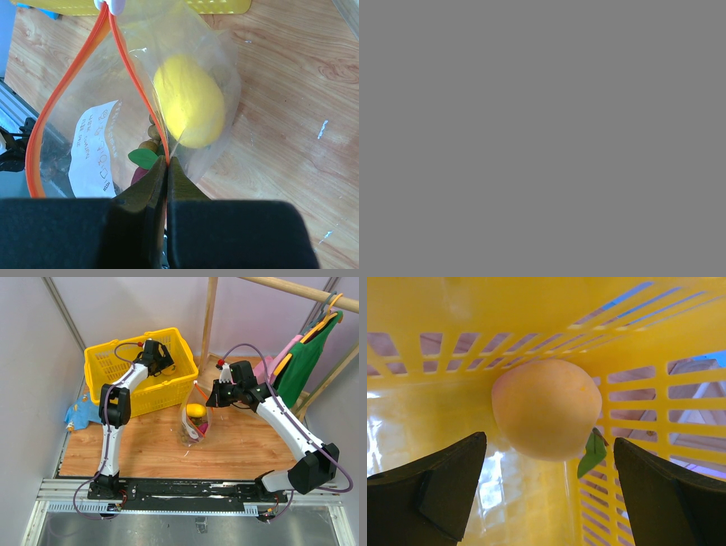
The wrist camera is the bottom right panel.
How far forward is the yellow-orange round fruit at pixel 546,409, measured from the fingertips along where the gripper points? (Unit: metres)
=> The yellow-orange round fruit at pixel 546,409: 0.014 metres.
